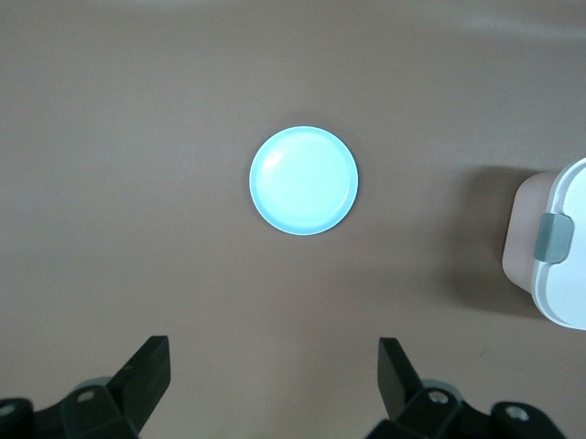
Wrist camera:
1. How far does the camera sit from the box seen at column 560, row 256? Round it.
47 centimeters
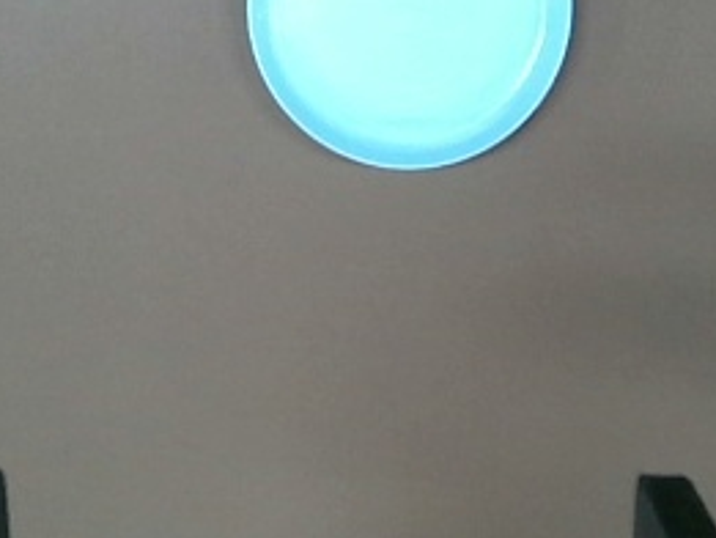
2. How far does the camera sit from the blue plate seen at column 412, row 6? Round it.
60 centimeters
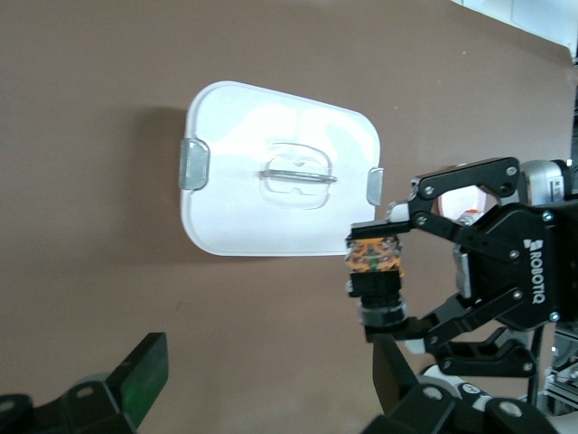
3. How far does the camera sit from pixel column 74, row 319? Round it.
53 centimeters
